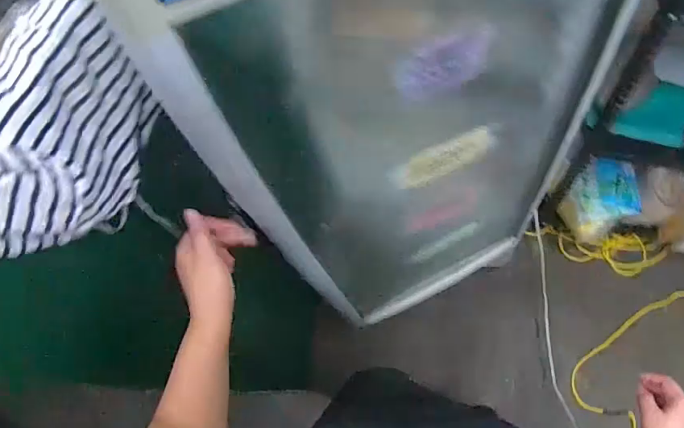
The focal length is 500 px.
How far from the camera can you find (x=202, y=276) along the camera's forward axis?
0.467 meters

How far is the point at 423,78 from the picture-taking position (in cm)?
41.1

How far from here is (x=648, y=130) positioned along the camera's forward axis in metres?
0.863

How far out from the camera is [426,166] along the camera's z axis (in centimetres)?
57.1

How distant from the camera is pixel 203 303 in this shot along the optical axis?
0.458 metres
